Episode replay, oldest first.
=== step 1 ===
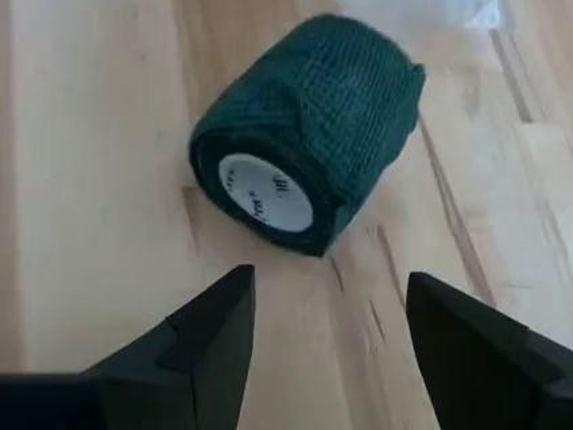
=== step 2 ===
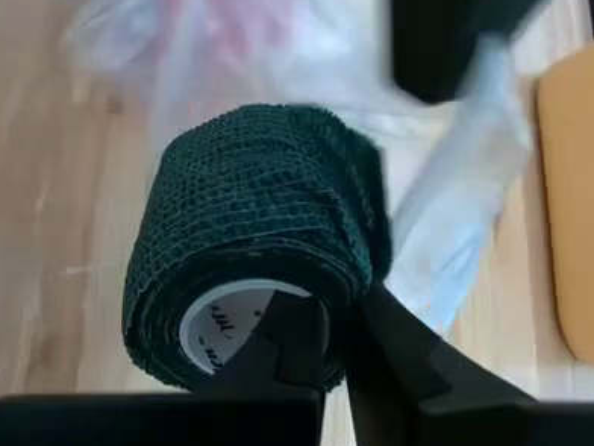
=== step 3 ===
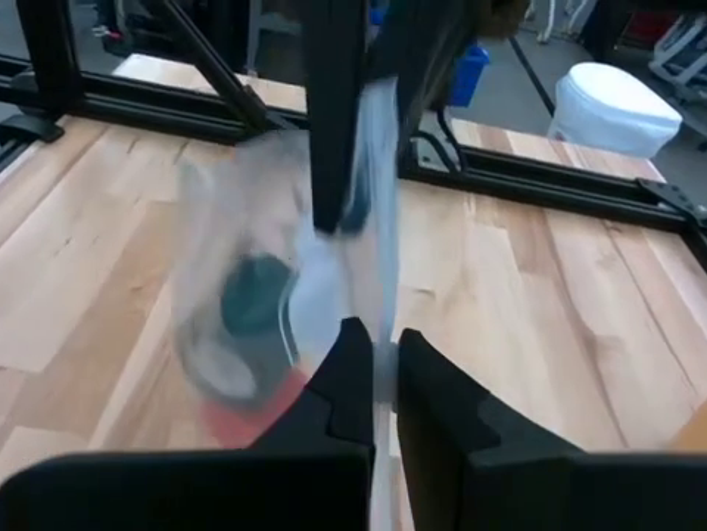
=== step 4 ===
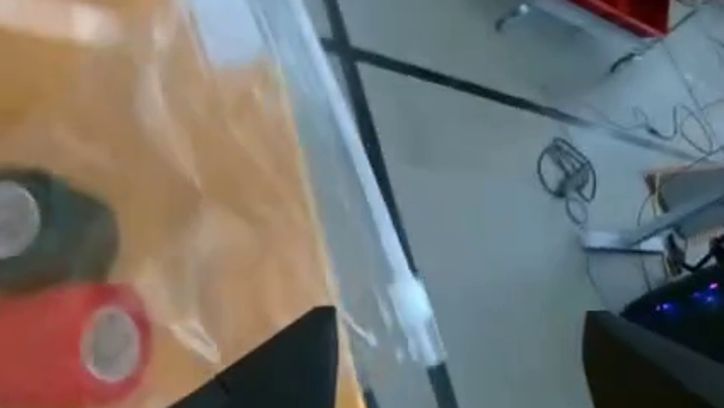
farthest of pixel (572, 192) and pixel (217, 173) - Pixel (572, 192)
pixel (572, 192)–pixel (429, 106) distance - 78.5 centimetres
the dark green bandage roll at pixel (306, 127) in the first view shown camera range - 10.1 centimetres
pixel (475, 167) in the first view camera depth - 19.2 centimetres
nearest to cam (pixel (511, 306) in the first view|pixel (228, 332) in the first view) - Pixel (228, 332) in the first view
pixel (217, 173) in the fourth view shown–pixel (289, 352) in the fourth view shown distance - 18.9 centimetres
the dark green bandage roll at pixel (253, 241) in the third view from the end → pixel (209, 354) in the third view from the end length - 2.7 centimetres
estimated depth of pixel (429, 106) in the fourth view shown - 205.0 centimetres
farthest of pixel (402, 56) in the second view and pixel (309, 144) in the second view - Pixel (309, 144) in the second view
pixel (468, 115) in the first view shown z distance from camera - 20.2 centimetres
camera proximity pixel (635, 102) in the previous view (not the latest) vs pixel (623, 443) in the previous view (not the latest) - Pixel (623, 443) in the previous view (not the latest)
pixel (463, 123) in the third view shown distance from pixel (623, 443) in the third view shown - 39.8 centimetres
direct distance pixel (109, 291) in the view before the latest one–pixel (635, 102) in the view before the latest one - 166.9 centimetres
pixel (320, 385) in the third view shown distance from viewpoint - 7.6 centimetres
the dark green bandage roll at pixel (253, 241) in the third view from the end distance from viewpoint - 8.8 centimetres
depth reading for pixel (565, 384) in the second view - 34.7 centimetres
